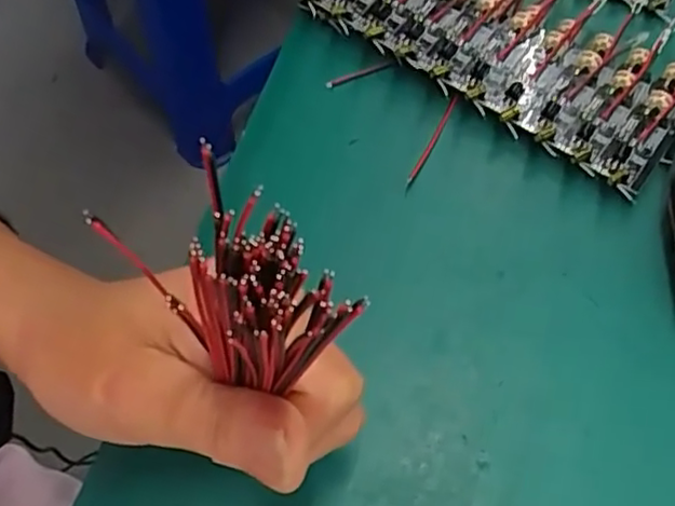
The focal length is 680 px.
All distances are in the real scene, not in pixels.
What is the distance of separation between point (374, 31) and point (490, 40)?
46 millimetres

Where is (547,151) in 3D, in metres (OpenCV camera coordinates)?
(0.079, -0.038, 0.251)

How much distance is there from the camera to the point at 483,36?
0.272 meters

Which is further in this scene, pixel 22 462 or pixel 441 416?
pixel 22 462

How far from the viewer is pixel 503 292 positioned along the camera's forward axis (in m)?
0.234

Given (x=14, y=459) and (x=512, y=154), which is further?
(x=14, y=459)

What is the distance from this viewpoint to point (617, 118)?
25.4 cm

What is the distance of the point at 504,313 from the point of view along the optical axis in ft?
0.757

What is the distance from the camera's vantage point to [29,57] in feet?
6.019

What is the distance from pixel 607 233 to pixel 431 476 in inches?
4.28

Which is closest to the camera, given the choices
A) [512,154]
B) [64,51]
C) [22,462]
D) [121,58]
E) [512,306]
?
[512,306]

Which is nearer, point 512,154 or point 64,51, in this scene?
point 512,154

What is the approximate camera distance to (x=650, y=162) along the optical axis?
0.248 m

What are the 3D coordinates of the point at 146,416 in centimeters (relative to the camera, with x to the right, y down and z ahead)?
(-4.3, 3.8, 15.9)

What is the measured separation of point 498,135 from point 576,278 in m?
0.064

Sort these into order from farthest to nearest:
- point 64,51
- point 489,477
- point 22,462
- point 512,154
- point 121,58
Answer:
1. point 64,51
2. point 121,58
3. point 22,462
4. point 512,154
5. point 489,477

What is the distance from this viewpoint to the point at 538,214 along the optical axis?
0.244m

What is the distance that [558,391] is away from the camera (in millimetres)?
218

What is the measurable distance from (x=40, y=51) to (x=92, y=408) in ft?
6.157

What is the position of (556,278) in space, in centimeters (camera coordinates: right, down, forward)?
(7.8, 0.9, 23.4)

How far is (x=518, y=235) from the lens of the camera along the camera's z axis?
241 mm

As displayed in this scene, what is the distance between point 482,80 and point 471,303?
0.089 m

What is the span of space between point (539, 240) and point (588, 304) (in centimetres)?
2.9
